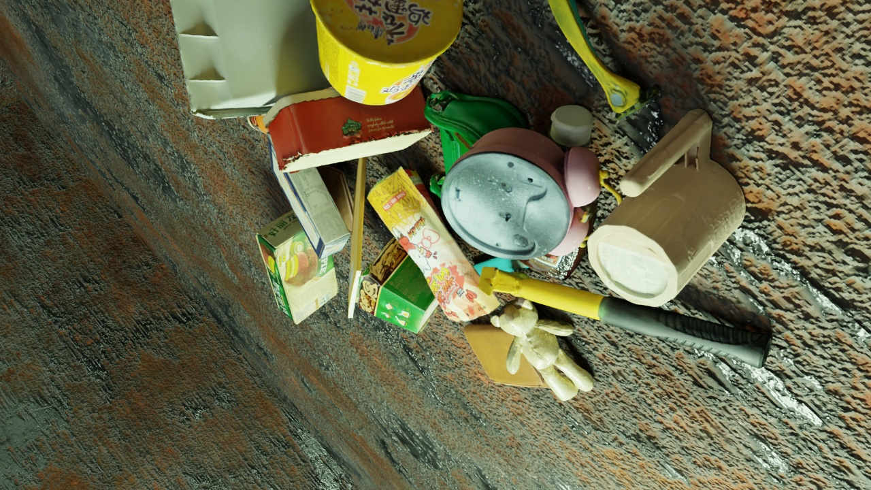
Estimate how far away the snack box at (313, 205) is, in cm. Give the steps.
Endpoints: (269, 137), (331, 255)
Physical size ≈ 20.4 cm
Size in pixels = √((331 - 269)² + (255 - 137)²) = 133 px
Focal length ≈ 620 px
Distance = focal length × physical size / size in pixels = 620 × 20.4 / 133 = 95.1 cm
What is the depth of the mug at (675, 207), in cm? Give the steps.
Endpoints: (712, 124), (589, 262)
Physical size ≈ 14.5 cm
Size in pixels = √((712 - 589)² + (262 - 124)²) = 185 px
Distance = focal length × physical size / size in pixels = 620 × 14.5 / 185 = 48.6 cm
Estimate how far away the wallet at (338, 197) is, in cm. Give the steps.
Endpoints: (320, 166), (351, 231)
Physical size ≈ 11.7 cm
Size in pixels = √((351 - 320)² + (231 - 166)²) = 72 px
Distance = focal length × physical size / size in pixels = 620 × 11.7 / 72 = 100.8 cm
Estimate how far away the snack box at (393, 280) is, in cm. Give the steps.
Endpoints: (369, 267), (432, 313)
Physical size ≈ 11.6 cm
Size in pixels = √((432 - 369)² + (313 - 267)²) = 78 px
Distance = focal length × physical size / size in pixels = 620 × 11.6 / 78 = 92.2 cm
